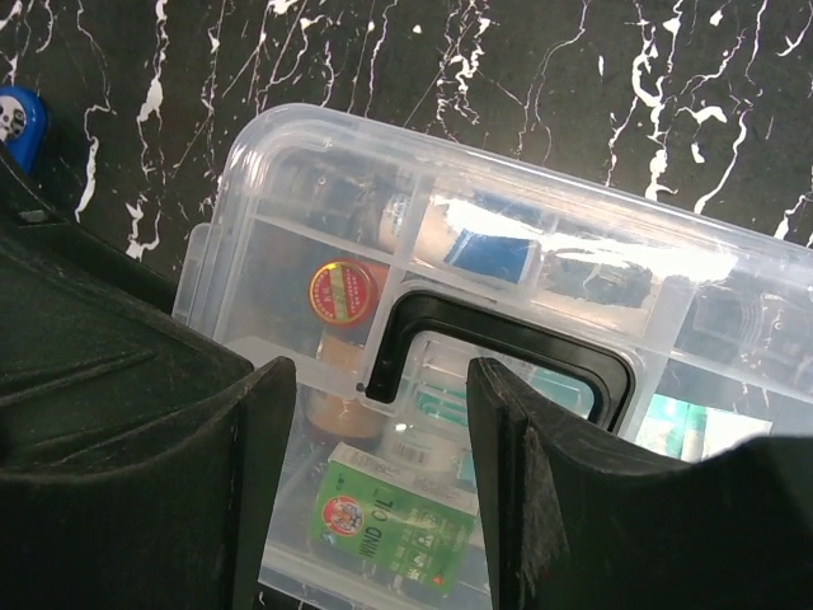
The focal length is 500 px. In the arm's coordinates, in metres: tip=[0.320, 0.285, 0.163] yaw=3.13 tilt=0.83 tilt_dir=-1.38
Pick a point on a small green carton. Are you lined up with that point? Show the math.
Small green carton: pixel (399, 520)
Going straight down, the gripper lands at: (389, 359)
Error right in the image ~ 0.002 m
Error up in the image ~ -0.058 m
Image right, in the arm's axes = (cos(yaw), sin(yaw)) = (cos(3.13), sin(3.13)) = (-1.000, 0.012)
Image up, in the arm's axes = (-sin(yaw), cos(yaw)) = (-0.012, -1.000)
Move = error right * image right + error up * image up = 0.002 * (-1.000, 0.012) + (-0.058) * (-0.012, -1.000) = (-0.001, 0.058) m
New position = tip + move = (0.320, 0.285) + (-0.001, 0.058) = (0.319, 0.343) m
Distance to move = sqrt((-0.001)**2 + 0.058**2) = 0.058 m
Lined up (within 0.02 m)? 0.058 >= 0.02, so no
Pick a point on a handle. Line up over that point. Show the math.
Handle: pixel (422, 310)
Going straight down, the gripper lands at: (389, 359)
Error right in the image ~ 0.010 m
Error up in the image ~ 0.016 m
Image right, in the arm's axes = (cos(yaw), sin(yaw)) = (cos(3.13), sin(3.13)) = (-1.000, 0.012)
Image up, in the arm's axes = (-sin(yaw), cos(yaw)) = (-0.012, -1.000)
Move = error right * image right + error up * image up = 0.010 * (-1.000, 0.012) + 0.016 * (-0.012, -1.000) = (-0.010, -0.016) m
New position = tip + move = (0.320, 0.285) + (-0.010, -0.016) = (0.310, 0.269) m
Distance to move = sqrt((-0.010)**2 + (-0.016)**2) = 0.019 m
Lined up to begin with (within 0.02 m)? 0.019 < 0.02, so yes
